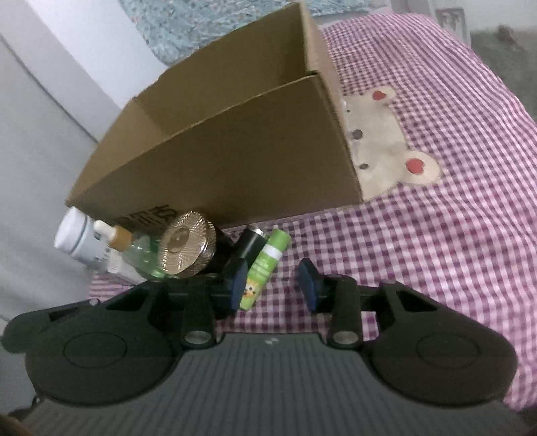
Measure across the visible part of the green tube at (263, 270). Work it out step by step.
Real size ≈ 1.6 cm
Opposite edges: (252, 264), (270, 275)
Apparent size = √((270 - 252)² + (275 - 264)²) = 21 px
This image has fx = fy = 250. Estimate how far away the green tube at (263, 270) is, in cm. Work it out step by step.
Depth = focal length · real size / apparent size = 250 · 1.6 / 21 = 19.0 cm
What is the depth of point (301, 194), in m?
0.19
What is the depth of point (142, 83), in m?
1.10
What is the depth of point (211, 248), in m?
0.18
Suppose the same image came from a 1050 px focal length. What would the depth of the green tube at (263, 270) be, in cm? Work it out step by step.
Depth = focal length · real size / apparent size = 1050 · 1.6 / 21 = 80.0 cm
